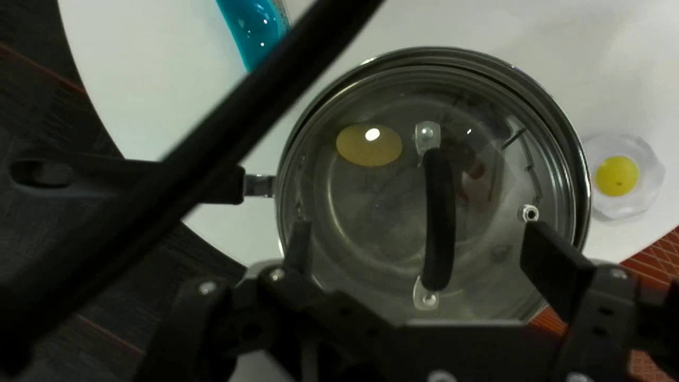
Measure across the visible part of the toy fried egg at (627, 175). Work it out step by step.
True size ≈ 6.4 cm
Edges: (621, 135), (633, 215)
Size in pixels = √((633 − 621)² + (215 − 135)²) = 81 px
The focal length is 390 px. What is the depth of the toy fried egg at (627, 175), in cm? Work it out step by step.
Depth = focal length × true size / size in pixels = 390 × 6.4 / 81 = 30.8 cm
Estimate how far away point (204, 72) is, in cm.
32.8
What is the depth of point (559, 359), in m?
0.074
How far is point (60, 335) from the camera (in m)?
1.207
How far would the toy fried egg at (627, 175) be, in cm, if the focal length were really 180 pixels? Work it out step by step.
Depth = focal length × true size / size in pixels = 180 × 6.4 / 81 = 14.2 cm
